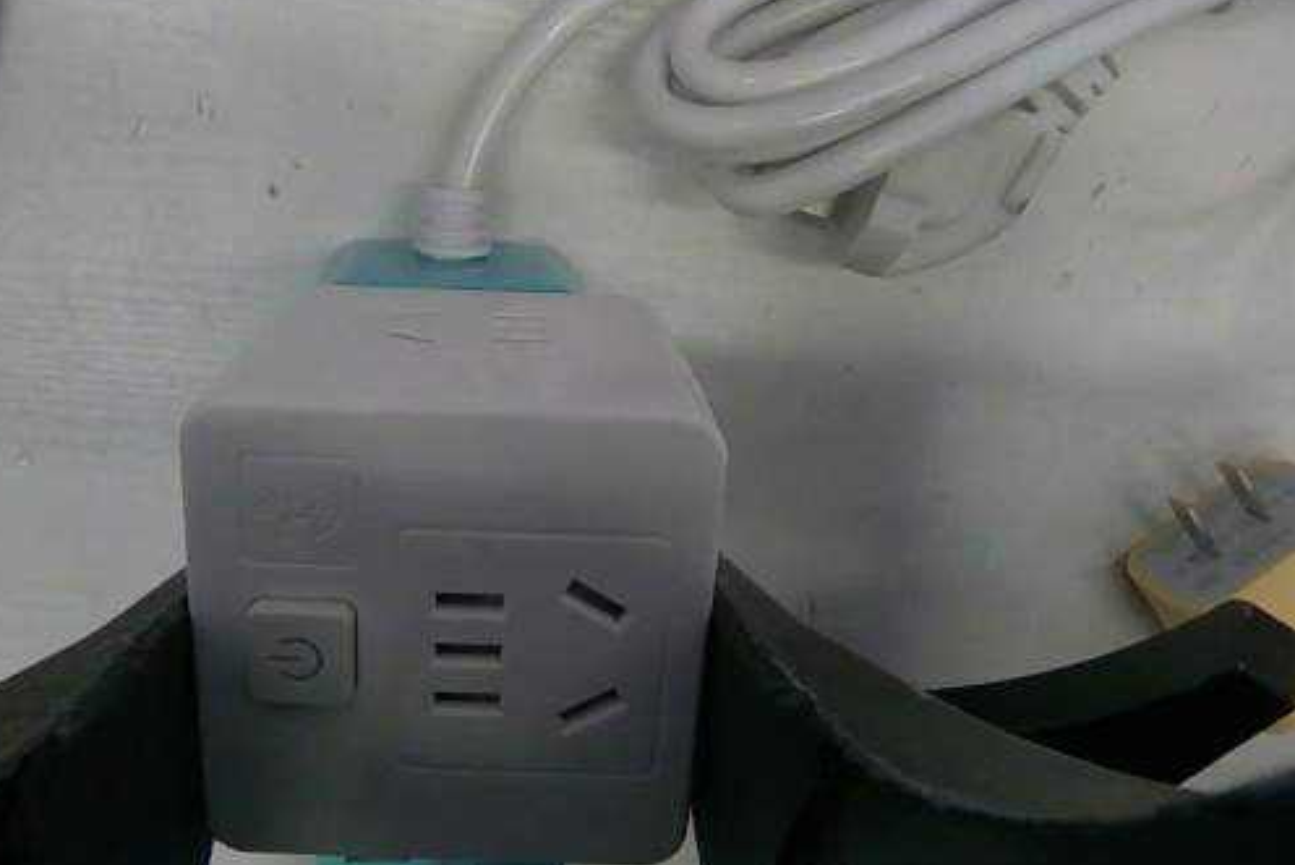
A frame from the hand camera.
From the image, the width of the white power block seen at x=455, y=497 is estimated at 57 mm.
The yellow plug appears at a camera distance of 214 mm.
